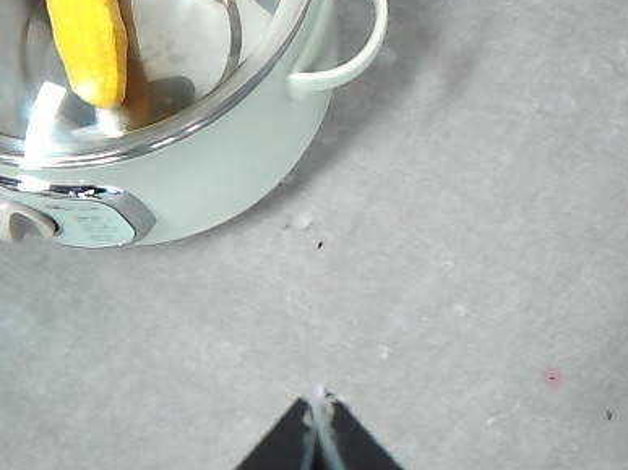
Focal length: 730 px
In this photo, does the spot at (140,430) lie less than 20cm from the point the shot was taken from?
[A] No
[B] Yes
A

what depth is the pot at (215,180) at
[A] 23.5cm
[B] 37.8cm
B

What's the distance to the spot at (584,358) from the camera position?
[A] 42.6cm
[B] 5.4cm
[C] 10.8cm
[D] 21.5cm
A

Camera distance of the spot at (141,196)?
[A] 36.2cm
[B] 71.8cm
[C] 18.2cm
A

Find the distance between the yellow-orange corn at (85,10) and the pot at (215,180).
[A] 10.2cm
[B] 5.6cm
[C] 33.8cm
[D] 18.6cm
A

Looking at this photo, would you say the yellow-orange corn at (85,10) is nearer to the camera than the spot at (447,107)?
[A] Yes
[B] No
A

